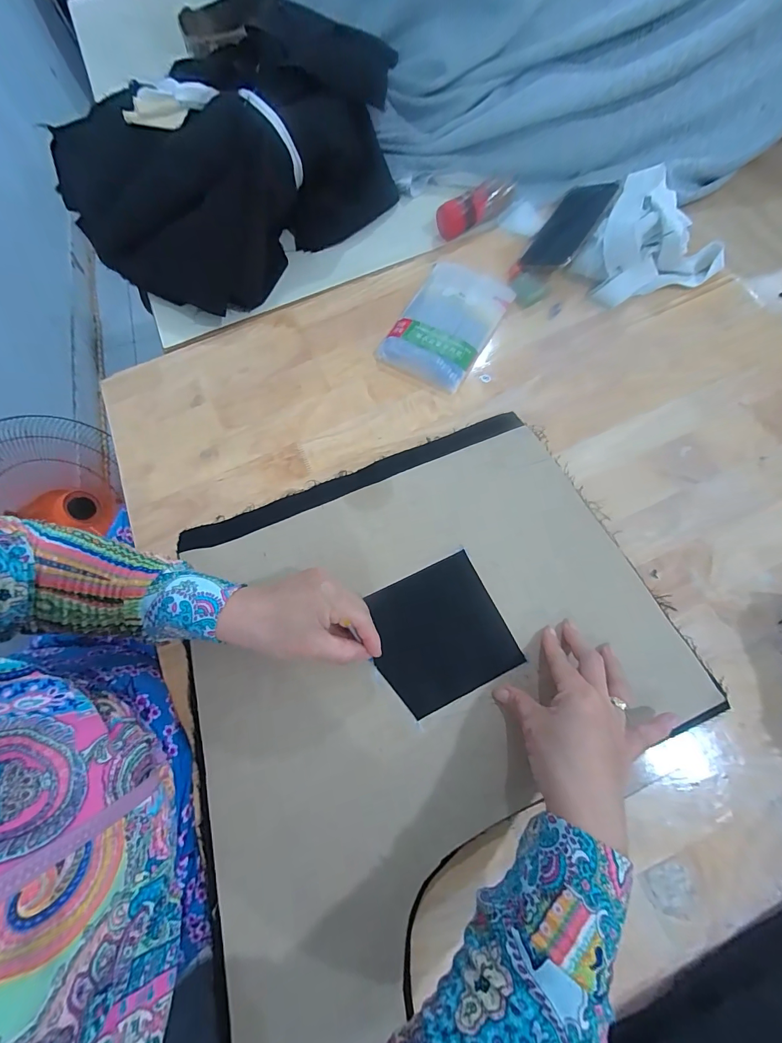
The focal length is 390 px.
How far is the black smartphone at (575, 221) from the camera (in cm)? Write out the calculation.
Edges: (600, 184), (535, 271)
Real size parallel to the image plane ≈ 13.9 cm
Size in the image = √((600 − 535)² + (271 − 184)²) = 109 px
Depth = focal length × real size ÷ size in the image = 390 × 13.9 ÷ 109 = 49.7 cm
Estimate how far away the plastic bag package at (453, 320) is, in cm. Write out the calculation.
Edges: (481, 273), (412, 376)
Real size parallel to the image plane ≈ 15.7 cm
Size in the image = √((481 − 412)² + (376 − 273)²) = 124 px
Depth = focal length × real size ÷ size in the image = 390 × 15.7 ÷ 124 = 49.4 cm
